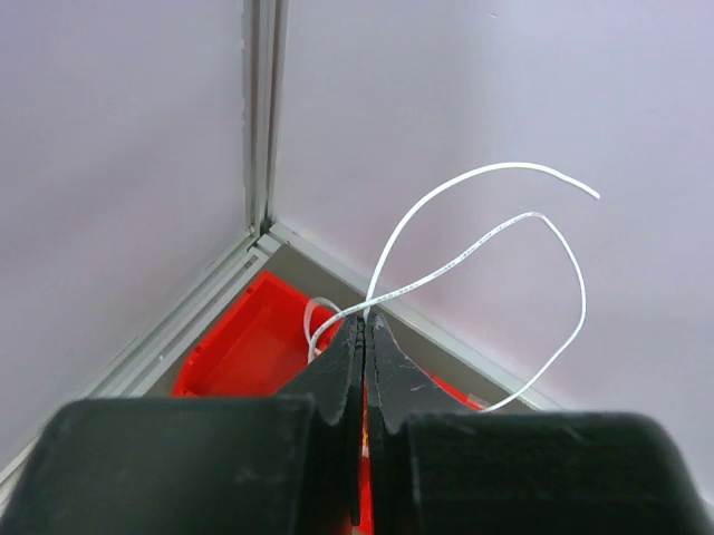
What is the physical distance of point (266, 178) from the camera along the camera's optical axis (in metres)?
0.608

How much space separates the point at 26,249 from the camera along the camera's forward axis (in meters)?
0.337

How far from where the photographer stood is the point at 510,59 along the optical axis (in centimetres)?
34.0

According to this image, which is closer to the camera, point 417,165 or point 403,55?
point 403,55

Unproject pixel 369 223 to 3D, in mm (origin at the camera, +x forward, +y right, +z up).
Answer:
(575, 9, 59)

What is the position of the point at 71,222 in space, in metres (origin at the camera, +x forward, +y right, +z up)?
(0.362, -0.244, 0.039)

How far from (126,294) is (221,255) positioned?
0.560 feet

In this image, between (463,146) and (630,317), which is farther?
(630,317)

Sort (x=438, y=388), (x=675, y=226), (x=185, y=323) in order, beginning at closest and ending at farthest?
(x=438, y=388)
(x=675, y=226)
(x=185, y=323)

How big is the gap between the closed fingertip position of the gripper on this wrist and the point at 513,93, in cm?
29.2

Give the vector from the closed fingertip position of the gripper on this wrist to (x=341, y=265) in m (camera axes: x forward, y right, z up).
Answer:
(0.521, -0.033, 0.023)

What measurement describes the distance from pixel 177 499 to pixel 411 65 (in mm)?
411

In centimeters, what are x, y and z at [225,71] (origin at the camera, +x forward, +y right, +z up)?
(42.7, -13.5, 19.4)

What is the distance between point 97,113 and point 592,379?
0.603 m

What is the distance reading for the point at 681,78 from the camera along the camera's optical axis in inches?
11.47

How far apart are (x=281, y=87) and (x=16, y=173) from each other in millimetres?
279

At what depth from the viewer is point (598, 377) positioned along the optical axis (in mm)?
546

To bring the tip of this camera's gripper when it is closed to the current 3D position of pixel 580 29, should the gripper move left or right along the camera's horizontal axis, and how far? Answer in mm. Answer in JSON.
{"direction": "right", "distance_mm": 152}

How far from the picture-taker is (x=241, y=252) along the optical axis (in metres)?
0.661

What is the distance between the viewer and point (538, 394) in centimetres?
63.1

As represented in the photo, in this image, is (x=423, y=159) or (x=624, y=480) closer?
(x=624, y=480)

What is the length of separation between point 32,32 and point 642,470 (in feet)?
1.133

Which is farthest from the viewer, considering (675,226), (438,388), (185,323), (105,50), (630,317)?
(185,323)

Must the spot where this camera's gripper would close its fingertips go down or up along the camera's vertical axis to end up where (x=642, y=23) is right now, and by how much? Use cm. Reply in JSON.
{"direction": "up", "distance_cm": 18.0}

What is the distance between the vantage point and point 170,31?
340 mm

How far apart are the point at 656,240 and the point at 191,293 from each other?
552 millimetres

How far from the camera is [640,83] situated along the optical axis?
304 mm
